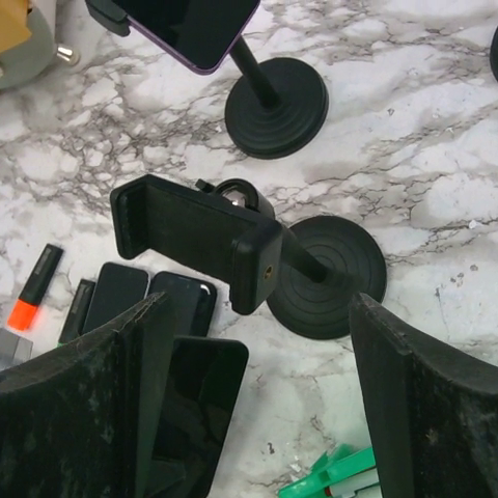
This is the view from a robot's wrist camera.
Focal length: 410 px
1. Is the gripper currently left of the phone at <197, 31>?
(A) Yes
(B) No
B
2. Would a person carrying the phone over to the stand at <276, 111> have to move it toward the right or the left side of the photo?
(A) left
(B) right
B
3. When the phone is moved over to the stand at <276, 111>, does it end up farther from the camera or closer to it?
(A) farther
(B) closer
A
